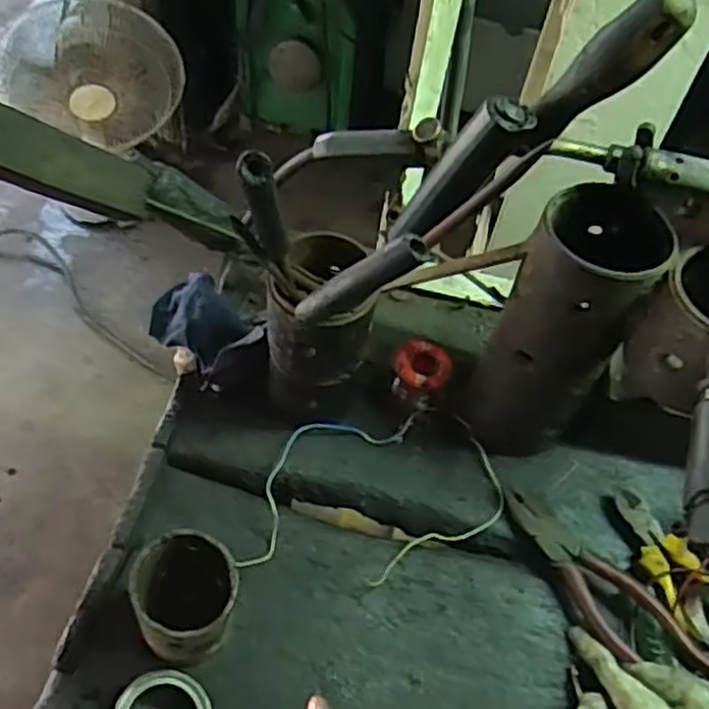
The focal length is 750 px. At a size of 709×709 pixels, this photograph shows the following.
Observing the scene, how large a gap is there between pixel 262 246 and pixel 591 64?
202 mm

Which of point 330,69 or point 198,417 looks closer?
point 198,417

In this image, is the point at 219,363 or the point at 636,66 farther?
the point at 219,363

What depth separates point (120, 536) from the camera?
1.915 feet

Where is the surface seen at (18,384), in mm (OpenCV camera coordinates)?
(-762, 68, 1666)

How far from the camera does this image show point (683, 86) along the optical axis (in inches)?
28.80

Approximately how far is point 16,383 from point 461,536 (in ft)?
4.42

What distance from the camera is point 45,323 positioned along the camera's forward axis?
1836 millimetres

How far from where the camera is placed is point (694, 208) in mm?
524

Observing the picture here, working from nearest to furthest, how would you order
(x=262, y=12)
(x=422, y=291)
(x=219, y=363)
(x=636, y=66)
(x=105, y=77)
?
(x=636, y=66) < (x=219, y=363) < (x=422, y=291) < (x=105, y=77) < (x=262, y=12)

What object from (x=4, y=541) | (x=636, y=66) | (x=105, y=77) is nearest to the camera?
(x=636, y=66)

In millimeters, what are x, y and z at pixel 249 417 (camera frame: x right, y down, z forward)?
(-95, 56, 670)

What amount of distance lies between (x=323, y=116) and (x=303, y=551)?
181.6 centimetres

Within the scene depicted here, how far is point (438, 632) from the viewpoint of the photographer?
1.904 feet

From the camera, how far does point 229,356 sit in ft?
2.11

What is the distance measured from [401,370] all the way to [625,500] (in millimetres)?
216

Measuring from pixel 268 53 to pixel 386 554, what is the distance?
1.87 m

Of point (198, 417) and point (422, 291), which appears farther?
point (422, 291)

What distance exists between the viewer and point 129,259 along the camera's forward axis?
6.650 feet

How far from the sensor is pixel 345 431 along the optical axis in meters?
0.67

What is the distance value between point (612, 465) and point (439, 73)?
36.6 cm

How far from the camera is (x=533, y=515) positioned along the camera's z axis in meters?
0.63

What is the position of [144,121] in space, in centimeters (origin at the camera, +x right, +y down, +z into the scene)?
(-57.1, -63.1, 202.5)
